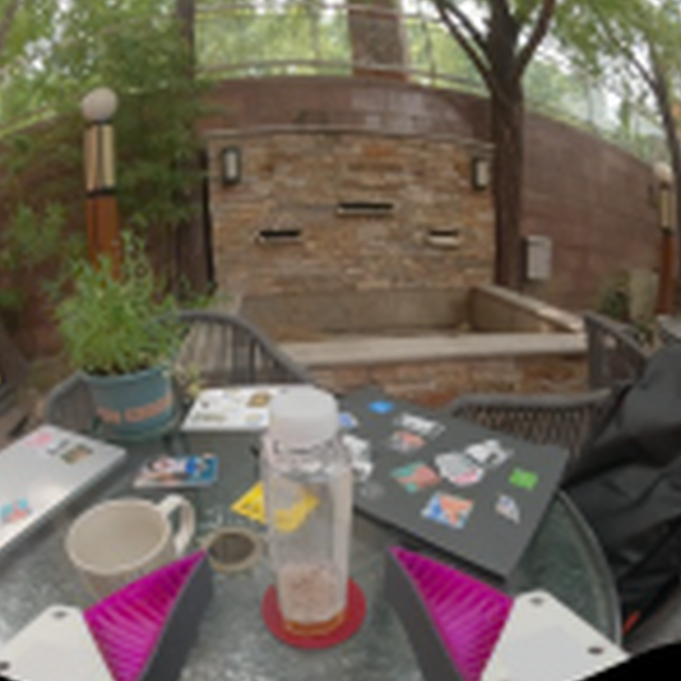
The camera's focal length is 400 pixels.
Who's farther from the camera here, the potted green plant at (122,335) or the white cup at (127,539)?
the potted green plant
the depth at the brick wall at (382,206) (mm)?
3386 mm
In this picture, how far from the camera is the spot at (581,456) (mm)?
571 mm
If you measured from the camera, how much farther would the spot at (437,308) be than the spot at (136,178) (mm)?
1469 mm
what is distance of the red coaster at (317,641) to the camera
(in mm)
253 mm
